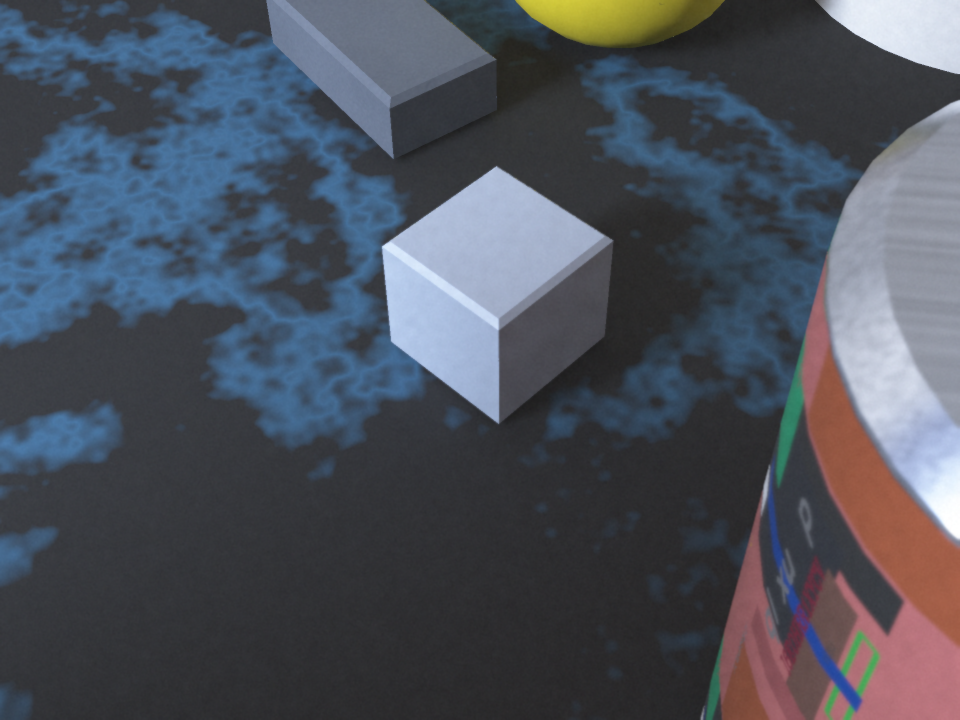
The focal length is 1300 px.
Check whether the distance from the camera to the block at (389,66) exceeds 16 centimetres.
Yep.
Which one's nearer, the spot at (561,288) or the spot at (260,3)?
The spot at (561,288).
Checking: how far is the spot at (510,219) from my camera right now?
Roughly 23.4 centimetres.
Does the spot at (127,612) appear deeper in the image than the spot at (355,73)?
Nope.
